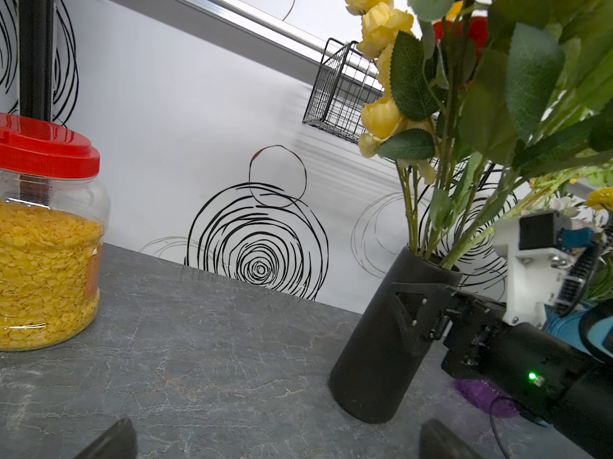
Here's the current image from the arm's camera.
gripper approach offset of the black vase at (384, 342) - 0.209 meters
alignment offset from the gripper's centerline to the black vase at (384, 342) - 0.126 meters right / 0.148 meters down
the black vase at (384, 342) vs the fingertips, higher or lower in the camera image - higher
